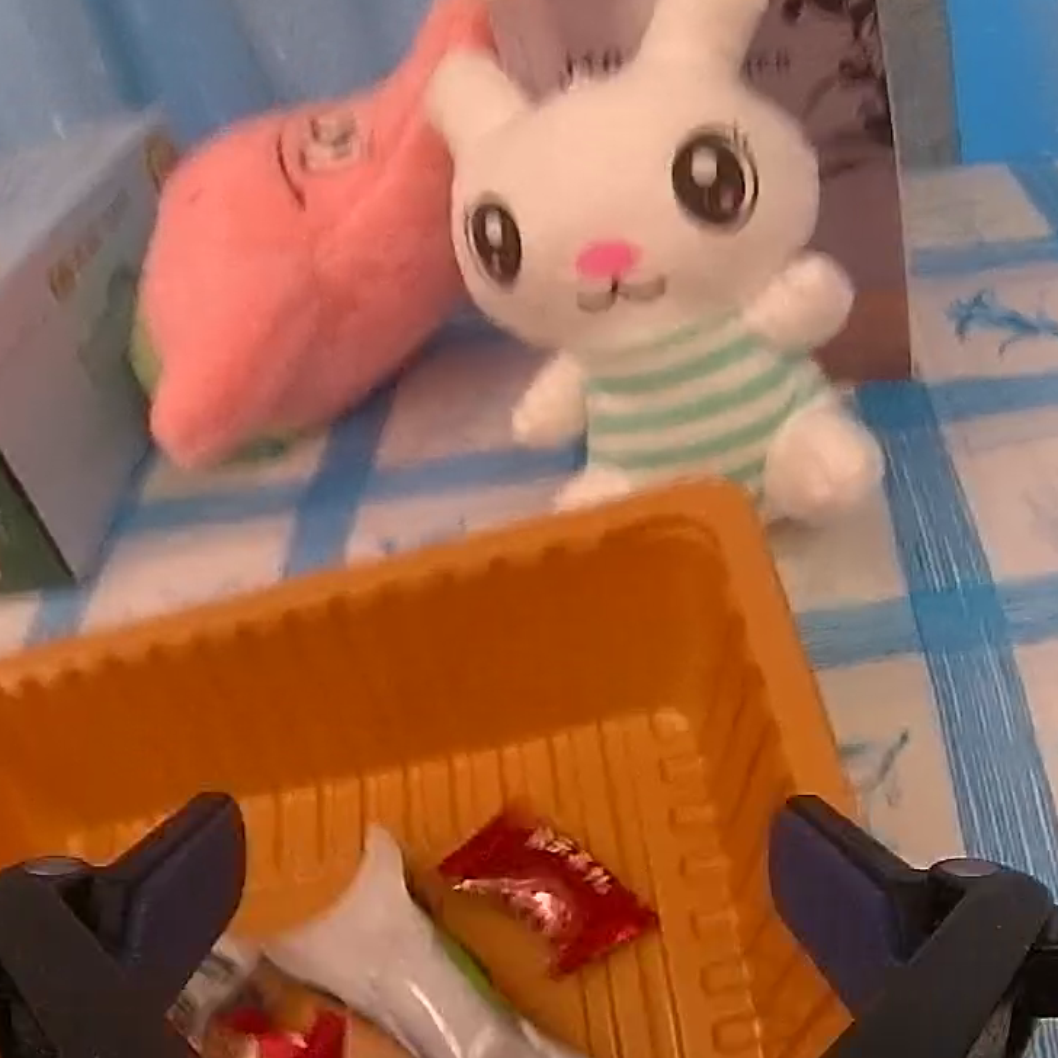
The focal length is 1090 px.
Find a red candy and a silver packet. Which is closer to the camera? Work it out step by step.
Red candy: at (544, 888), depth ≈ 27.7 cm
Silver packet: at (426, 986), depth ≈ 25.1 cm
Compare the depths: 25.1 < 27.7
Answer: silver packet
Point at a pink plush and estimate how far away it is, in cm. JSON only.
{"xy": [297, 273], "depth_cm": 41.7}
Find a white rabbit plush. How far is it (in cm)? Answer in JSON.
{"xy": [643, 246], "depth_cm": 30.9}
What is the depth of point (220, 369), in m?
0.405
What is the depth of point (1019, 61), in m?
0.503
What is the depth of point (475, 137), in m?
0.344
